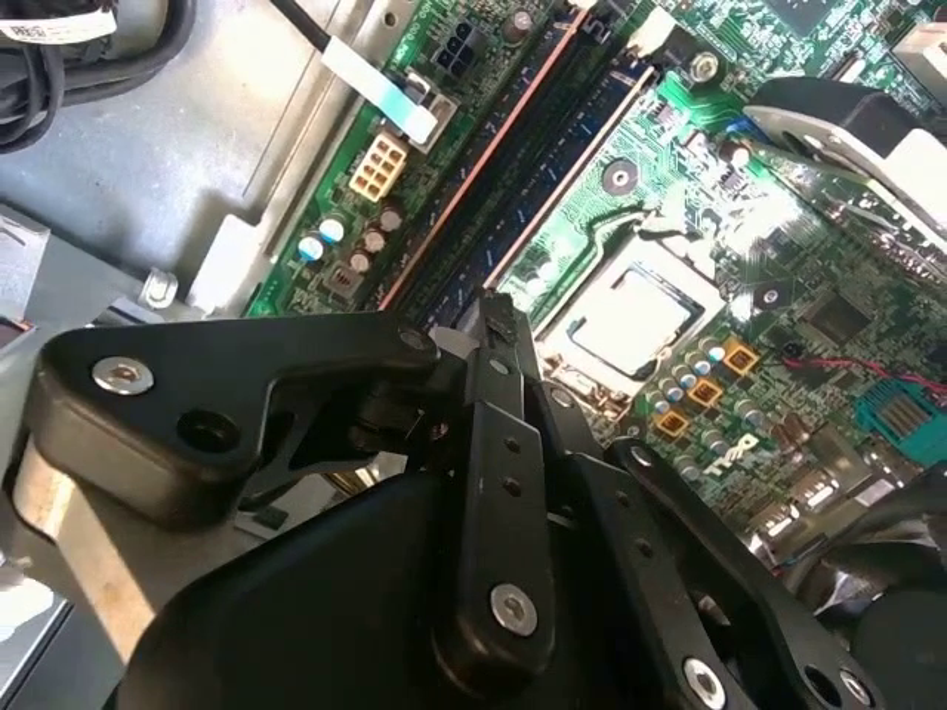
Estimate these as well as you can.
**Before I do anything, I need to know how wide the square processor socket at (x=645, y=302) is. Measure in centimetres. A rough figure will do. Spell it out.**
Five centimetres.

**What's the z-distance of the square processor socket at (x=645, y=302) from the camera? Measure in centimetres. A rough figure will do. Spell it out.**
Twenty-one centimetres.

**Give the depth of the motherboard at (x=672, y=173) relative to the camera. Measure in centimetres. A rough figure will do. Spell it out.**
Nineteen centimetres.

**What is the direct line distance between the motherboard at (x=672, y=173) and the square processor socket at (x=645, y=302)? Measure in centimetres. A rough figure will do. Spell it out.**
Four centimetres.

